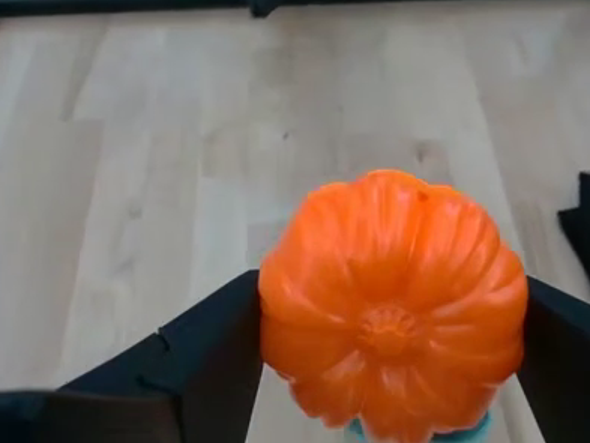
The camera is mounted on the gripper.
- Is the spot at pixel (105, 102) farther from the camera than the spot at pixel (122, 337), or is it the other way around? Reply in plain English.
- Depth comparison of the spot at pixel (105, 102) and the spot at pixel (122, 337): the farther is the spot at pixel (105, 102).
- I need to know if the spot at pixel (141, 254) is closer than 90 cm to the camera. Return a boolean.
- true
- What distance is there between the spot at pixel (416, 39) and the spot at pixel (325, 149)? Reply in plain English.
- The distance separating the spot at pixel (416, 39) and the spot at pixel (325, 149) is roughly 18.3 cm.
